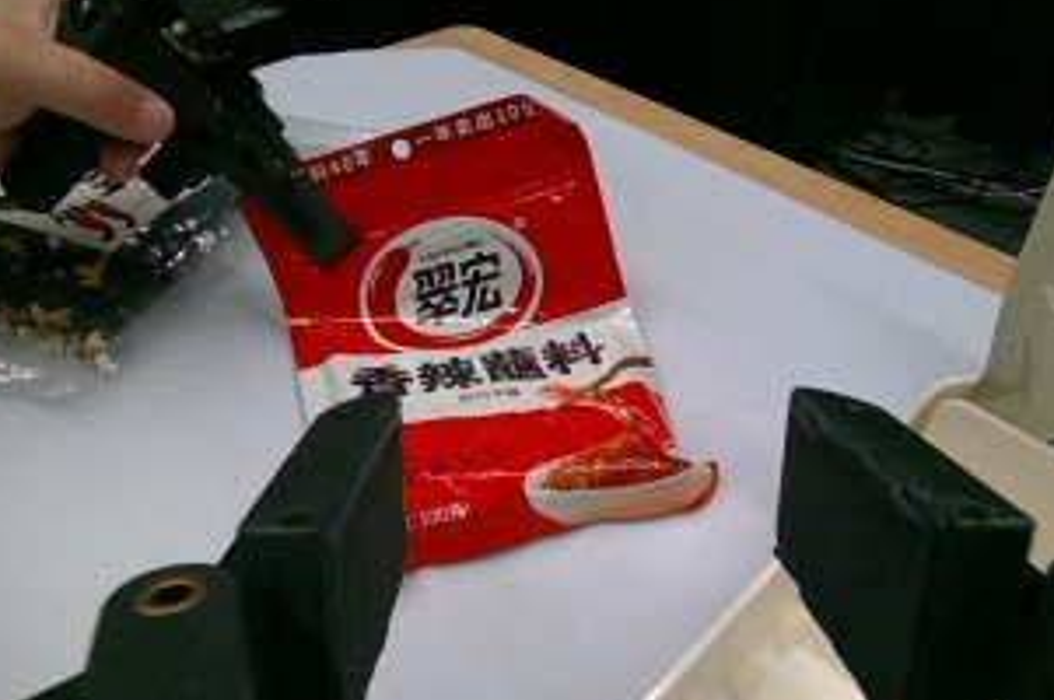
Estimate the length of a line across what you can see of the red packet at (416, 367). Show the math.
True size ≈ 16.0 cm
Opposite edges: (305, 412), (620, 286)
Size in pixels = √((620 − 305)² + (412 − 286)²) = 339 px
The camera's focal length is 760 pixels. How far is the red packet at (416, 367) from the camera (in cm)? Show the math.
Distance = focal length × true size ÷ size in pixels = 760 × 16.0 ÷ 339 = 35.9 cm
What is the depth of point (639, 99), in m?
0.591
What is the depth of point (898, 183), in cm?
177.0
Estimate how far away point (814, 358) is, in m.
0.355
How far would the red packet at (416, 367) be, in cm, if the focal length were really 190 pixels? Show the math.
Distance = focal length × true size ÷ size in pixels = 190 × 16.0 ÷ 339 = 9.0 cm
